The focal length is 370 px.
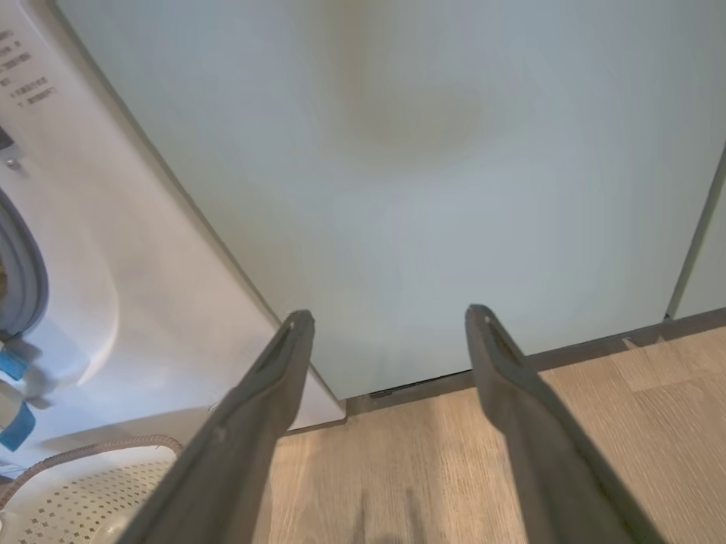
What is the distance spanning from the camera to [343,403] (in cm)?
52.4

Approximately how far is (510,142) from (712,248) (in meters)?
0.268

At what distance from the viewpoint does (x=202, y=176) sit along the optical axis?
10.66 inches

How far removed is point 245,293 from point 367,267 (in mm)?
117

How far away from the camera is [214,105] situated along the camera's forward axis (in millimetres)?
239

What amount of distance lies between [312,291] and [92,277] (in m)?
0.200

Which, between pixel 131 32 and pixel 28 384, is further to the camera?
pixel 28 384

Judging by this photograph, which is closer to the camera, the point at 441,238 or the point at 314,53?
the point at 314,53

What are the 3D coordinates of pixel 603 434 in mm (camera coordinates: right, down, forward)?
(300, 204, 431)

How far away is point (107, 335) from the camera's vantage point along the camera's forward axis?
39.4 centimetres

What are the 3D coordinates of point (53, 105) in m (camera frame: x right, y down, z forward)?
(-0.192, -0.104, 0.234)

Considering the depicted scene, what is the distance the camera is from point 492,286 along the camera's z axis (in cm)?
36.0

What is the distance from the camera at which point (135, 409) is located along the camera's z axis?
1.577 feet

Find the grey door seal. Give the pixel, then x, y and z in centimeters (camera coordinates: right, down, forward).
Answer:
(20, 258), at (-30.0, -1.2, 33.5)

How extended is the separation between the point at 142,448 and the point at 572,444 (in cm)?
53.8

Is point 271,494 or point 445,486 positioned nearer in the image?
point 445,486

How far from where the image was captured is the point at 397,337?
407mm

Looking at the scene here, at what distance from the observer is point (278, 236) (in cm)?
30.8
